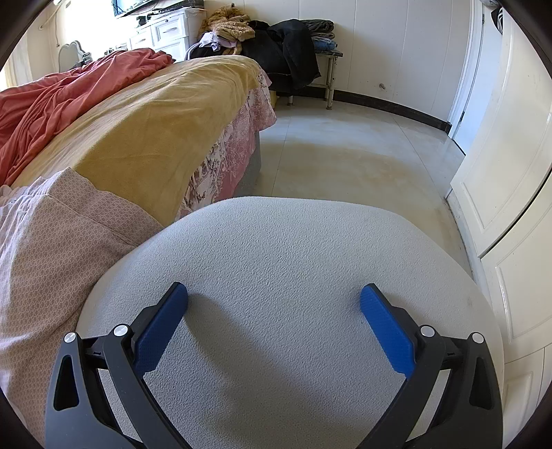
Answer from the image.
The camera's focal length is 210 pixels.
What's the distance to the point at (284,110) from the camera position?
48.6 in

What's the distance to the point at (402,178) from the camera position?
33.9 in

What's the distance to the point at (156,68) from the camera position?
17.1 in

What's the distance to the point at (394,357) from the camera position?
2.5 in

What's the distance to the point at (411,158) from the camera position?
38.1 in

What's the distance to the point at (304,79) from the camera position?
38.1 in

